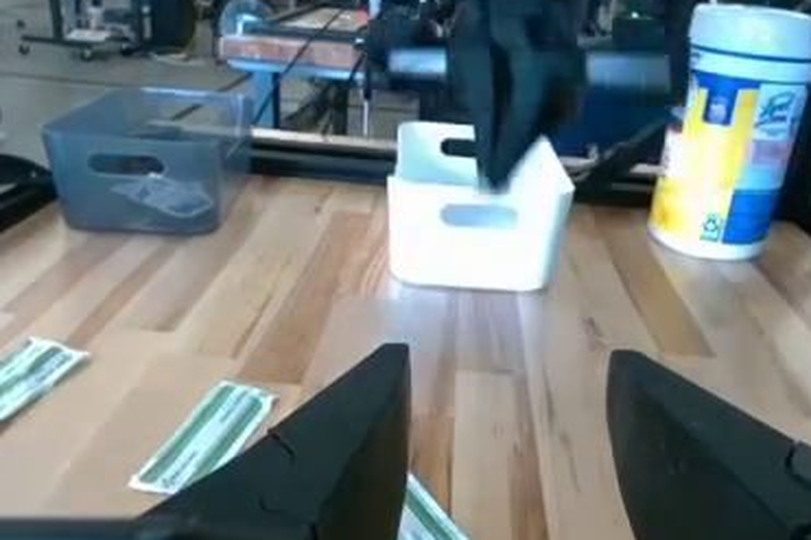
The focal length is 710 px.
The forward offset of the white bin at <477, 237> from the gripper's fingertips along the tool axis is 40.1 centimetres.
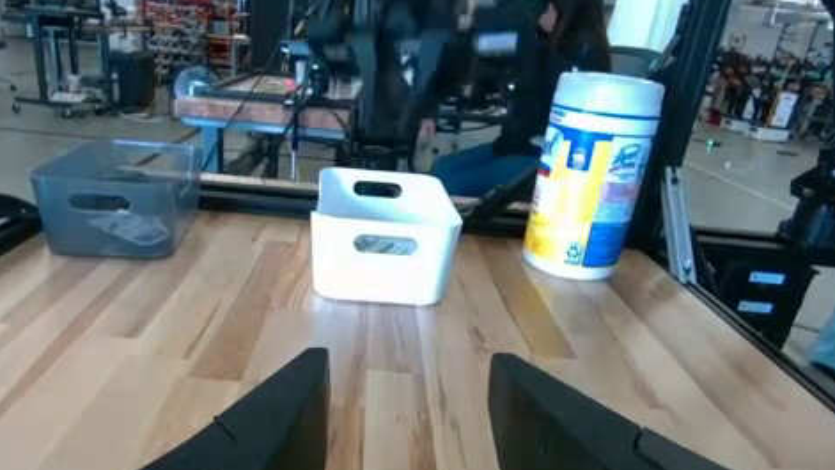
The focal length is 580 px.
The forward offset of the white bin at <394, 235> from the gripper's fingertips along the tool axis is 39.9 centimetres.
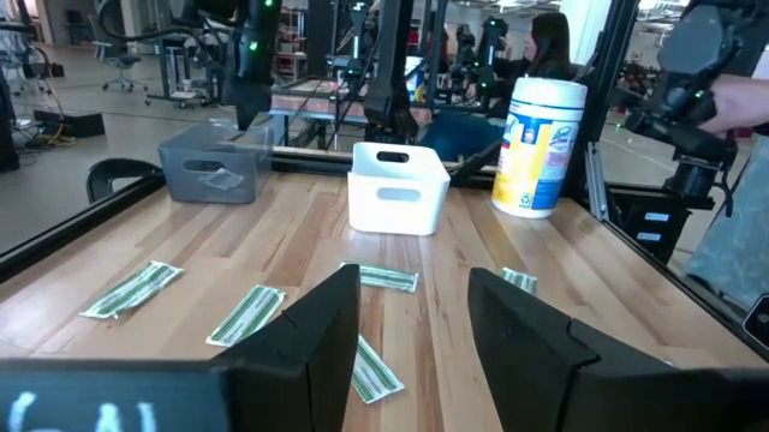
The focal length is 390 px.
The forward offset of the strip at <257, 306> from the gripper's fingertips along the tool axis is 22.5 centimetres.
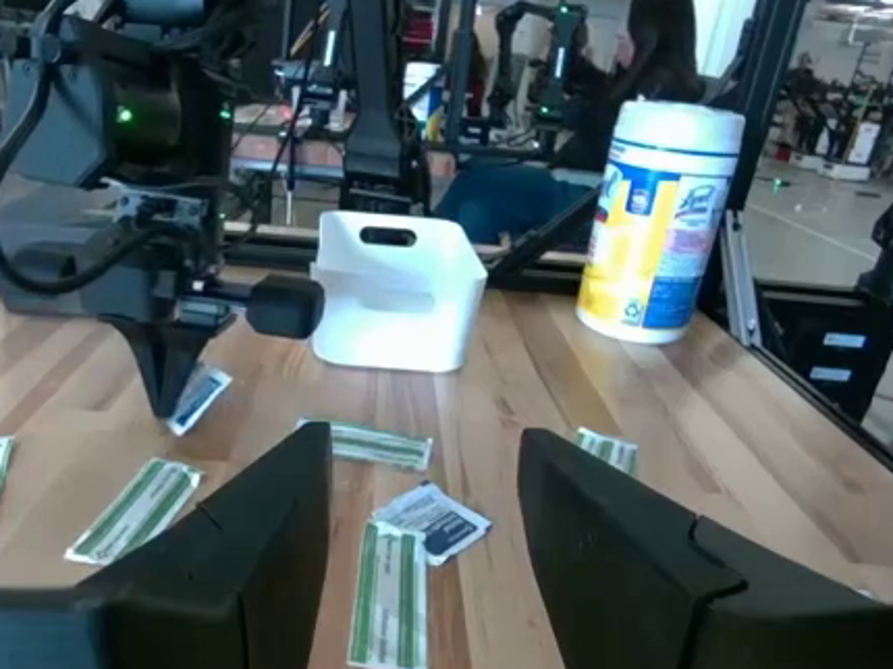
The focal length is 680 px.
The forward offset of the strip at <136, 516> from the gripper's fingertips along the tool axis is 20.7 centimetres.
